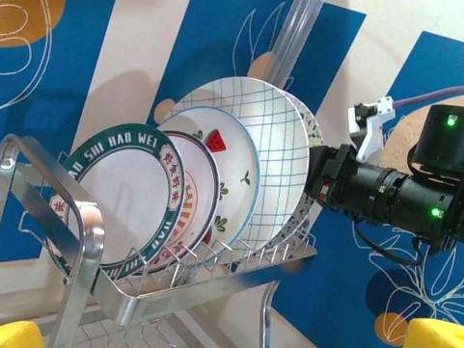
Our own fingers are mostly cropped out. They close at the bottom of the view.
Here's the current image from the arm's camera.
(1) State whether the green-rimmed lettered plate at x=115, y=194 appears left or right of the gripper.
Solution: Left
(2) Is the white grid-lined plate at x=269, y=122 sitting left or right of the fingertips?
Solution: Right
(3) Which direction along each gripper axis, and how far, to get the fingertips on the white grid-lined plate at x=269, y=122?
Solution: Right: 6.1 cm, down: 4.7 cm, forward: 39.7 cm
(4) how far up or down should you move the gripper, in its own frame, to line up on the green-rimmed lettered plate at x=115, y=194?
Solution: Down: 10.3 cm
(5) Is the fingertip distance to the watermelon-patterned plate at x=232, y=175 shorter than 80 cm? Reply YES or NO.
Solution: YES
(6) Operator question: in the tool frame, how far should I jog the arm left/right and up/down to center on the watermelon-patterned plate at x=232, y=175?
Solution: Right: 1.4 cm, down: 9.9 cm
